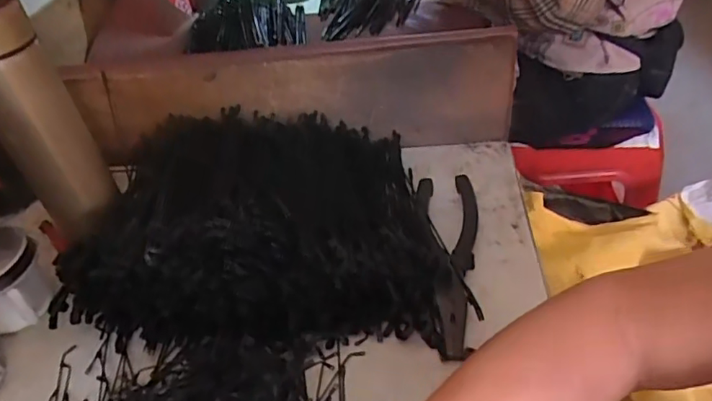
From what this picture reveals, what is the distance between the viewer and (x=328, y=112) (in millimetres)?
559

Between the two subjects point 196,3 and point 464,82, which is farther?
point 196,3

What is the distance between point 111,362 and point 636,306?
0.366m

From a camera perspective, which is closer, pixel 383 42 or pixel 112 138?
pixel 383 42

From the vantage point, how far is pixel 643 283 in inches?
12.19

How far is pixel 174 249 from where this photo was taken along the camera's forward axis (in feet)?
1.321

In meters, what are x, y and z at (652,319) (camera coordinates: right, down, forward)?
(0.157, 0.063, 0.289)

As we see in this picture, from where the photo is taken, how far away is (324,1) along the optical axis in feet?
2.950

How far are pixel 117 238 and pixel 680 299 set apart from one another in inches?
14.96

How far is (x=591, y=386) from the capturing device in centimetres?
28.9

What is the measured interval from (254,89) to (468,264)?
10.96 inches

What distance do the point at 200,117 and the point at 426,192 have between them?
25.5 cm

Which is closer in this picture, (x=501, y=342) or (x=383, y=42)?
(x=501, y=342)

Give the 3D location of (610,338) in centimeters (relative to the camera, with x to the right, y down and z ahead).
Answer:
(13.7, 7.4, 29.4)

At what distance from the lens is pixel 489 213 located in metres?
0.490

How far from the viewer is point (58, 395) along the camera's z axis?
1.318 ft

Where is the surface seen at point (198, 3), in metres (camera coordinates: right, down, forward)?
(-0.275, -0.343, 0.954)

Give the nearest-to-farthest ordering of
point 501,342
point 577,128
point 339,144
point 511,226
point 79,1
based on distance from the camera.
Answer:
point 501,342 → point 511,226 → point 339,144 → point 79,1 → point 577,128

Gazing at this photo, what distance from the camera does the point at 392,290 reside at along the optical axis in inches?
15.72

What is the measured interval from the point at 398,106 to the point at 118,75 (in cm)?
28.2

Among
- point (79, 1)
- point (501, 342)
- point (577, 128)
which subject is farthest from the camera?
point (577, 128)

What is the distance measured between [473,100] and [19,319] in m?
0.439

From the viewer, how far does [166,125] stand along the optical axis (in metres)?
0.574
